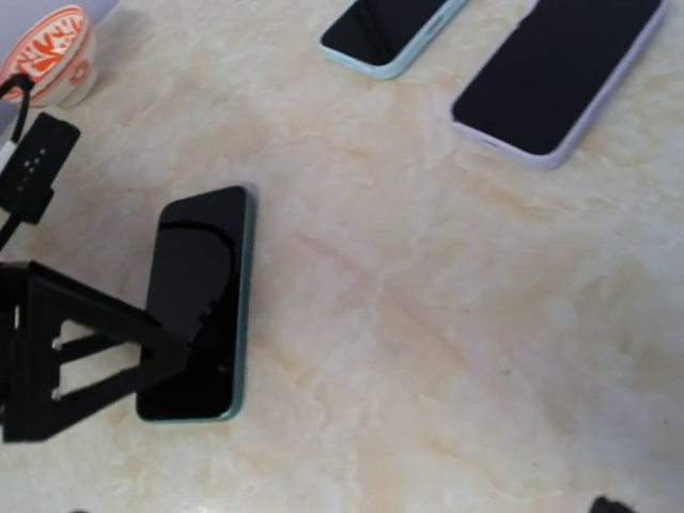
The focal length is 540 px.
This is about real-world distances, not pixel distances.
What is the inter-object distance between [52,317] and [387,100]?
23.7 centimetres

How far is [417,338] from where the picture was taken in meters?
0.269

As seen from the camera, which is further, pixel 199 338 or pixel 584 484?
pixel 199 338

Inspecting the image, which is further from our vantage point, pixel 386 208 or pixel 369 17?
pixel 369 17

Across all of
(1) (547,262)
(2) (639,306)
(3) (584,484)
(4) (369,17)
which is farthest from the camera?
(4) (369,17)

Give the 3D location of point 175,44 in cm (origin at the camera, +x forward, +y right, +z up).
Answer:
(46.7, -14.7, 19.4)

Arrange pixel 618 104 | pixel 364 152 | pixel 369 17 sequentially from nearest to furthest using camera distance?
1. pixel 618 104
2. pixel 364 152
3. pixel 369 17

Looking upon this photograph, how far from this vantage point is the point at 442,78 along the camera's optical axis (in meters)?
0.333

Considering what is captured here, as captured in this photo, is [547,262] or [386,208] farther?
[386,208]

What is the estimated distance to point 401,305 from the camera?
0.279m

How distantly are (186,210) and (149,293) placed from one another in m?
0.060

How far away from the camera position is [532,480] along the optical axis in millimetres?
221

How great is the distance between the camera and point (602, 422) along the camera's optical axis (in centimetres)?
22.0

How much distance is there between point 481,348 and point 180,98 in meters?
0.313

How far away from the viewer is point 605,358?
23.1 centimetres

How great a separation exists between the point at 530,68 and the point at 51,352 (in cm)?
28.8

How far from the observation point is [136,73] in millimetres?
471

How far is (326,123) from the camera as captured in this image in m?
0.353

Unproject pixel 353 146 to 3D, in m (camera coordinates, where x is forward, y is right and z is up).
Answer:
(0.336, 0.010, 0.069)

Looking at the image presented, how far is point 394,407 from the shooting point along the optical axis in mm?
258

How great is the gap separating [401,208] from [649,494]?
190 millimetres

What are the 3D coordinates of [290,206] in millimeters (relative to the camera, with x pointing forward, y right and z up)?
(334, -29, 31)

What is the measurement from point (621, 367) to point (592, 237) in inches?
2.61
